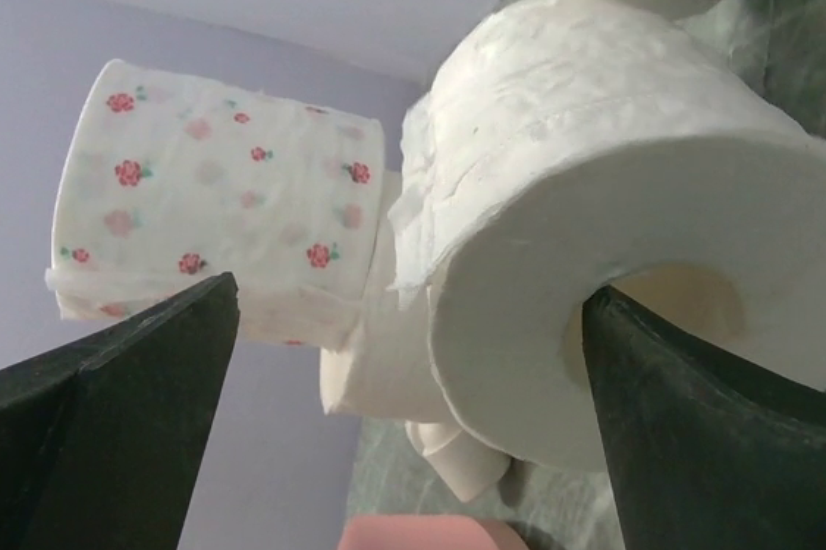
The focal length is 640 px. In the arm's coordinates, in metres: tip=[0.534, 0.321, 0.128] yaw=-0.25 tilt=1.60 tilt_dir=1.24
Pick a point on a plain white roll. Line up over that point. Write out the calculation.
Plain white roll: at (377, 382)
Spot straight below the gripper: (793, 370)
Error right in the image ~ -0.111 m
Error up in the image ~ 0.041 m
Image right, in the arm's axes = (cos(yaw), sin(yaw)) = (cos(-0.25), sin(-0.25)) = (0.969, -0.247)
Image up, in the arm's axes = (-sin(yaw), cos(yaw)) = (0.247, 0.969)
Move = error right * image right + error up * image up = -0.111 * (0.969, -0.247) + 0.041 * (0.247, 0.969) = (-0.097, 0.067) m
Goal = tip + move = (0.534, 0.321) + (-0.097, 0.067) = (0.437, 0.388) m
Length of the move = sqrt((-0.097)**2 + 0.067**2) = 0.118 m
Lined up to begin with (within 0.02 m)? 0.118 >= 0.02, so no
